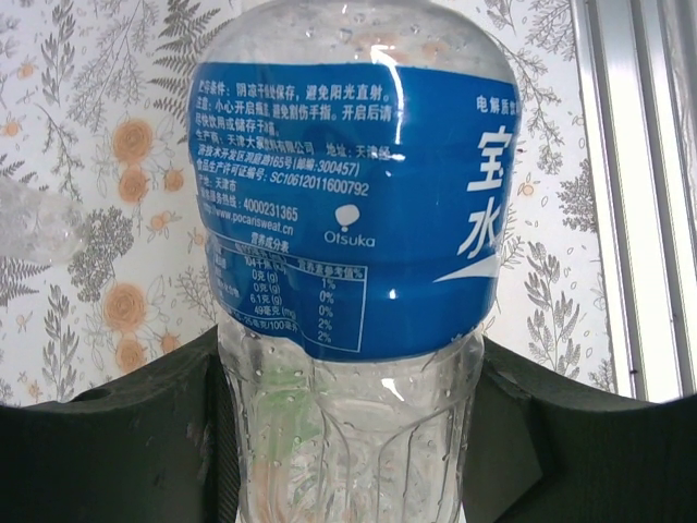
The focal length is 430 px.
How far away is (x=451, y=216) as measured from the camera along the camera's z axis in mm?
66

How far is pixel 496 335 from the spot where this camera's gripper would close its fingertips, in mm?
197

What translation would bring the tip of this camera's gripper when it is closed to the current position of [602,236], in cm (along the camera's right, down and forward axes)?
(18.5, -3.7, 15.5)

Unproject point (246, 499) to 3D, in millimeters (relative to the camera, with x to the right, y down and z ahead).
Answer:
(-25, 61, 108)

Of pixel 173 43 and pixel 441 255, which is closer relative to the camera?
pixel 441 255

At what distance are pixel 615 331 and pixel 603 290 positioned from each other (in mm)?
30

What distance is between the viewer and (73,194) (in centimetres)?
38.2

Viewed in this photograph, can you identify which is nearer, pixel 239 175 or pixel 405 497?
pixel 239 175

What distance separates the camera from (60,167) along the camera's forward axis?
15.27 inches

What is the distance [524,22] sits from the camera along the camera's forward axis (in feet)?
1.075

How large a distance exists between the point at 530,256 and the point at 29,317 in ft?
1.400

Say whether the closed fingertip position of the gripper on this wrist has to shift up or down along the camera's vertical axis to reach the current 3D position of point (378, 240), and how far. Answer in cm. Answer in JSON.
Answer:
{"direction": "up", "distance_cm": 2.2}

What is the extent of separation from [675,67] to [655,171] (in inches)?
3.09

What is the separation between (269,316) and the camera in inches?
3.03

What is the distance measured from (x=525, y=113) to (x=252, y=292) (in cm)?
31.2

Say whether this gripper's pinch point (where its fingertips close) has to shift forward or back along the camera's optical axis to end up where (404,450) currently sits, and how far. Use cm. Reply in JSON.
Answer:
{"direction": "back", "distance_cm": 6.4}

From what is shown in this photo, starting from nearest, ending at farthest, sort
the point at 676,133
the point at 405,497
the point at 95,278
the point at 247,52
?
1. the point at 247,52
2. the point at 405,497
3. the point at 676,133
4. the point at 95,278

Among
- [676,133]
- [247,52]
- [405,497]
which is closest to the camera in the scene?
[247,52]

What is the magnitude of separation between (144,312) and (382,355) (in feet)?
1.106

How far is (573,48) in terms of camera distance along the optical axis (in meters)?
0.320

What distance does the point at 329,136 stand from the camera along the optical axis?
2.39 inches

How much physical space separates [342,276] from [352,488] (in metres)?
0.050

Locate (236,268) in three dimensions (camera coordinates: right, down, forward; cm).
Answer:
(-1.9, 0.1, 7.6)

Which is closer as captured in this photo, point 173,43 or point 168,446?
point 168,446

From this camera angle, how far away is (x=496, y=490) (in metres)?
0.082

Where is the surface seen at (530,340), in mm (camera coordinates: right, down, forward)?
(134, 56, 306)

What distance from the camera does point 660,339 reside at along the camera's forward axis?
0.958ft
